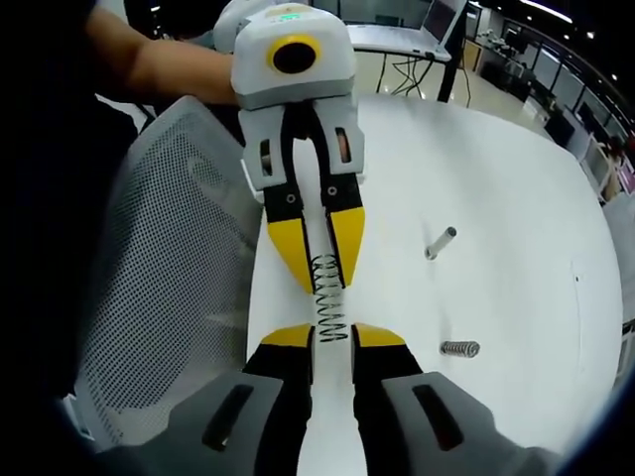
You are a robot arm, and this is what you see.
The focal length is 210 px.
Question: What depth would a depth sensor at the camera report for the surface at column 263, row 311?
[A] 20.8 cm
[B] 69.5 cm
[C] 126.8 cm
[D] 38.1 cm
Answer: A

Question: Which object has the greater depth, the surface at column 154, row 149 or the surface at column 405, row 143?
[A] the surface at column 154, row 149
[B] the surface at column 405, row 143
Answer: B

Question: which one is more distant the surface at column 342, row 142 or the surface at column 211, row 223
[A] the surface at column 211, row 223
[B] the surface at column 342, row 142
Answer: A

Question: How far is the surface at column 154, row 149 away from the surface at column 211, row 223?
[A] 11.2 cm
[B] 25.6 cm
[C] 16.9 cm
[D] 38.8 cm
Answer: A

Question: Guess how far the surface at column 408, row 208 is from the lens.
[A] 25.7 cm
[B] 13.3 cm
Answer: A

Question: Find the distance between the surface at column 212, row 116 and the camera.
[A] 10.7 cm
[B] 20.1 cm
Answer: B

